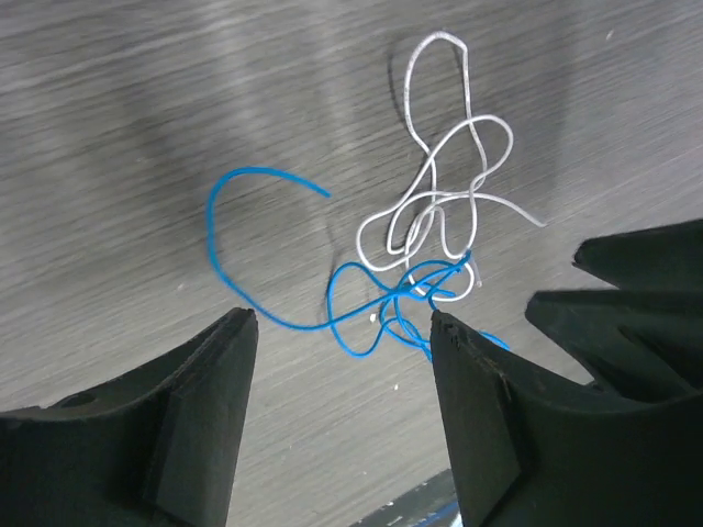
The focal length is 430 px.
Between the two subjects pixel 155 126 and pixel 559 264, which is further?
pixel 559 264

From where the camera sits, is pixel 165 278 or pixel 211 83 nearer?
pixel 211 83

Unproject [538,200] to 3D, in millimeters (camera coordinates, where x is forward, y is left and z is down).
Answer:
(232, -101, -35)

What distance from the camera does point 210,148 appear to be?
14.6 cm

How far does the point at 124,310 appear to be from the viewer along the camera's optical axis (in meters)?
0.161

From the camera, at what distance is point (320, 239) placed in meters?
0.184

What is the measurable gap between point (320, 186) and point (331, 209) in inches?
0.46

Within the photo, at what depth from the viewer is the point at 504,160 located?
207 millimetres

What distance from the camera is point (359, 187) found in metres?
0.179

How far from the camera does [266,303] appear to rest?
0.188 m

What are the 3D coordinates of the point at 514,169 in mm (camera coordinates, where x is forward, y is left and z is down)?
(213, -80, -48)

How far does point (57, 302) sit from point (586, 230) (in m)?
0.274

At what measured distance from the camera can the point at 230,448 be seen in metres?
0.114

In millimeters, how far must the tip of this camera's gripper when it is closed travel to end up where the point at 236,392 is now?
45

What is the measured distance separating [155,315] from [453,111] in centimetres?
14.7

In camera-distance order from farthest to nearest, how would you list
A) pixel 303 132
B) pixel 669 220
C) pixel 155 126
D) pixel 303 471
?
pixel 669 220 > pixel 303 471 > pixel 303 132 > pixel 155 126

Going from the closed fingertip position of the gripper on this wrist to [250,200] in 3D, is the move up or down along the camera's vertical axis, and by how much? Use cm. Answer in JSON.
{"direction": "up", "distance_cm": 4.3}

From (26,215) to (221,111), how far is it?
0.069 meters

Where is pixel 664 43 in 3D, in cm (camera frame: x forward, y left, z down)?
(21.4, -15.6, -11.2)

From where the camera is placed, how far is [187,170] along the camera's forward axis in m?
0.146

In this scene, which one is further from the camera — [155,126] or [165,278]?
[165,278]

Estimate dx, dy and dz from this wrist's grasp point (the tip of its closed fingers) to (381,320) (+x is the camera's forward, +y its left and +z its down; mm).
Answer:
(75, -18, 10)

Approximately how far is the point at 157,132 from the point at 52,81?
2.9 centimetres

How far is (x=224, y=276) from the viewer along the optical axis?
173 millimetres

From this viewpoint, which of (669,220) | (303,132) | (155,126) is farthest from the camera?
(669,220)

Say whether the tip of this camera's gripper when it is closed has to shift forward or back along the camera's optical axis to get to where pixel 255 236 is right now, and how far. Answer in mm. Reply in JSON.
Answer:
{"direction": "forward", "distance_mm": 21}

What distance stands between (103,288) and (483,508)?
140 mm
